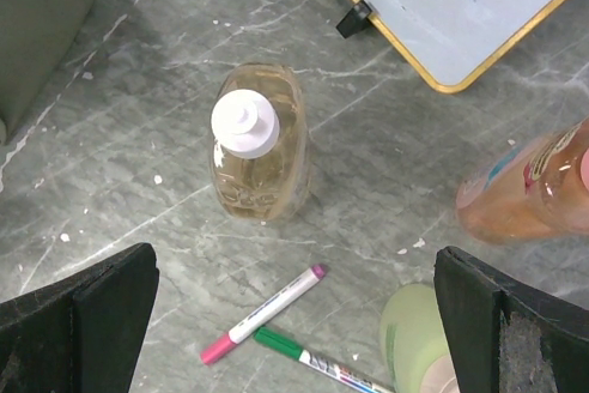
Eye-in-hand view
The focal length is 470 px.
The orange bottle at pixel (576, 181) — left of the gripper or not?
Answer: no
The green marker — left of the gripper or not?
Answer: yes
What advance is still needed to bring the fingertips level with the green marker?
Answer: 7.2 cm
